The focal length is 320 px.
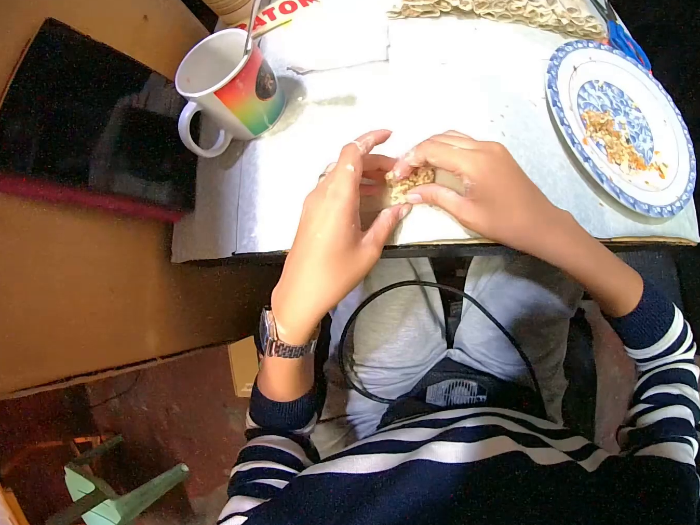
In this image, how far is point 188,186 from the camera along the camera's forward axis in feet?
1.030

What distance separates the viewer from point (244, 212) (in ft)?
0.988

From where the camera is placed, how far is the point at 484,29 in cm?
27.9

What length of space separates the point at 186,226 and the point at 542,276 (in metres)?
0.419

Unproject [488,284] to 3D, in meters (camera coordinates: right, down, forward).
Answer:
(0.191, 0.029, 0.410)

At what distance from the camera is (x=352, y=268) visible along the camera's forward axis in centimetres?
22.6

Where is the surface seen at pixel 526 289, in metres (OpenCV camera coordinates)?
(0.221, 0.033, 0.357)

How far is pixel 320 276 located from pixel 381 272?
170 millimetres

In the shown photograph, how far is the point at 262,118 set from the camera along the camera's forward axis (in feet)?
0.931

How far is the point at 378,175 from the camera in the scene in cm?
26.5

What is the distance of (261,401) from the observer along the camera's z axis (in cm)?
31.2

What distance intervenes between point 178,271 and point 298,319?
17.0 centimetres

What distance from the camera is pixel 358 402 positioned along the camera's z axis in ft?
1.363

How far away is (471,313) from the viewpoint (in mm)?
447

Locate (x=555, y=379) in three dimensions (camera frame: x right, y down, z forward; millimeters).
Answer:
(298, 169, 370)
